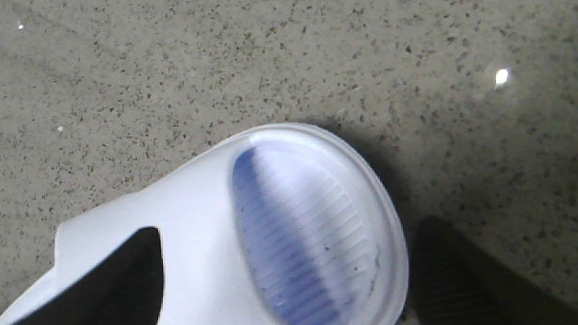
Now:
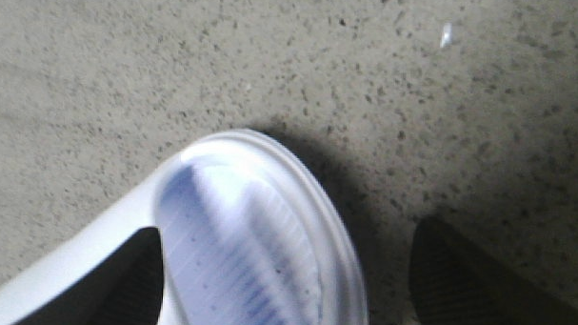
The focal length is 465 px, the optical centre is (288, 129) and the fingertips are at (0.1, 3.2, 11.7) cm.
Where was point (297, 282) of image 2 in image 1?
[345, 259]
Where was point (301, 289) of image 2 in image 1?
[349, 265]
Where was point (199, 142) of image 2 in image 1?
[265, 128]
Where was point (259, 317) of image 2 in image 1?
[301, 283]
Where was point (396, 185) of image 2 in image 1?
[436, 194]
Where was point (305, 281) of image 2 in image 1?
[354, 260]
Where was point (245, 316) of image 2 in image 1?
[286, 281]
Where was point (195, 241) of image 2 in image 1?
[244, 212]
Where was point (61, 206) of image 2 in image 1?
[96, 158]
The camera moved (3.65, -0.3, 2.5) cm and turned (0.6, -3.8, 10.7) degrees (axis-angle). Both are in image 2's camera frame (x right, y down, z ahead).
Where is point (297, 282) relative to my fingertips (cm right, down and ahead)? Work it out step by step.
Same point in image 1: (345, 259)
Lens distortion: small
With the camera's turn undone = (345, 259) rotated by (-0.6, 3.8, -10.7) degrees = (401, 250)
Shift in x = 401 - 297 = 104 px
Pixels from centre = 401 - 288 = 113 px
Depth = (focal length × move right - pixels from centre × move ahead) / shift = (465 × 3.65 - 113 × 2.5) / 104 = (1697.25 - 282.5) / 104 = 1414.75 / 104 = 13.6 cm
Right of the camera = (x - centre x) × depth / focal length = (297 - 288) × 13.6 / 465 = 0.3 cm
Down from the camera = (y - centre y) × depth / focal length = (282 - 129) × 13.6 / 465 = 4.5 cm
From the fingertips = (right, down, depth) - fingertips = (0.3, 4.5, 13.6) - (0.1, 3.2, 11.7) = (0.2, 1.3, 1.9) cm
Between the fingers? no
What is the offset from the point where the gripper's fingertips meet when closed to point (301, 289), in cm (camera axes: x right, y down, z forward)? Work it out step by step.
Same point in image 1: (349, 265)
Lens distortion: small
With the camera's turn undone = (349, 265) rotated by (-0.6, 3.8, -10.7) degrees = (406, 255)
Shift in x = 406 - 301 = 105 px
Pixels from centre = 406 - 288 = 118 px
Depth = (focal length × move right - pixels from centre × move ahead) / shift = (465 × 3.65 - 118 × 2.5) / 105 = (1697.25 - 295) / 105 = 1402.25 / 105 = 13.4 cm
Right of the camera = (x - centre x) × depth / focal length = (301 - 288) × 13.4 / 465 = 0.4 cm
Down from the camera = (y - centre y) × depth / focal length = (289 - 129) × 13.4 / 465 = 4.6 cm
From the fingertips = (right, down, depth) - fingertips = (0.4, 4.6, 13.4) - (0.1, 3.2, 11.7) = (0.3, 1.4, 1.7) cm
Between the fingers? no
